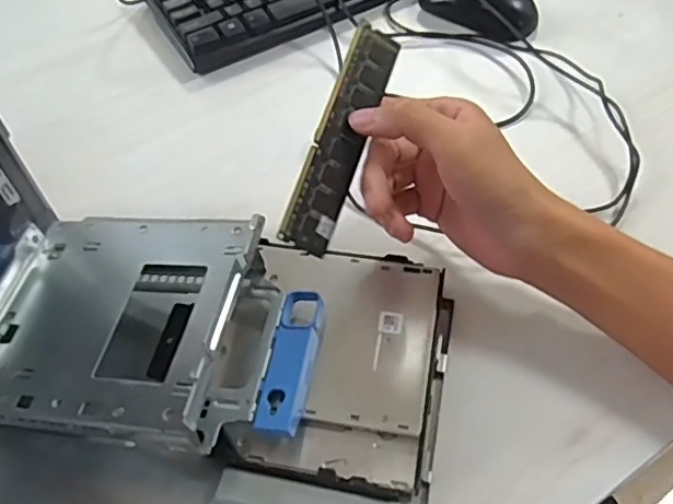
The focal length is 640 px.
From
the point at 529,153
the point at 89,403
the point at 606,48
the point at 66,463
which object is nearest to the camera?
the point at 89,403

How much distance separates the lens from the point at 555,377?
366 mm

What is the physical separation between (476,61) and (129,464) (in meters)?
0.40

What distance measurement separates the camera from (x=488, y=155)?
33.0 cm

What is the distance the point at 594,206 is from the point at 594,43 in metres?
0.19

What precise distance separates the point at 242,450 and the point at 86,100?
338mm

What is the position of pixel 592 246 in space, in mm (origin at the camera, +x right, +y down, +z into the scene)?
(134, -3, 332)

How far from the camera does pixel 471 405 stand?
35.8cm

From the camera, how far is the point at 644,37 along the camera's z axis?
54.2 cm

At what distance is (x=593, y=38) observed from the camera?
0.55 metres

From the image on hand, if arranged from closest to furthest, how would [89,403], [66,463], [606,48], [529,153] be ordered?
1. [89,403]
2. [66,463]
3. [529,153]
4. [606,48]

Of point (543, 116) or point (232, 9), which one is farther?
point (232, 9)

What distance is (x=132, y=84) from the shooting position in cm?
53.9

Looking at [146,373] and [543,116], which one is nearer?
[146,373]

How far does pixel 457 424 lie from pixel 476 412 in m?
0.01

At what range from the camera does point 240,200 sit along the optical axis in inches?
18.34

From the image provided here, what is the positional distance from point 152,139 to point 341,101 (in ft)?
0.70

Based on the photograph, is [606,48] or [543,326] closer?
[543,326]

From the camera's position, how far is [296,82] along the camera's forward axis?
52.3 cm

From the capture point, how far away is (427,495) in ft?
1.09

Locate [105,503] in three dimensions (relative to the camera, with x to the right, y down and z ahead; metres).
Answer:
(-0.119, 0.129, 0.341)

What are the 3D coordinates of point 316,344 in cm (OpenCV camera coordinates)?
(-1.1, 5.1, 35.7)

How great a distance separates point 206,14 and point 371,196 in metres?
0.31
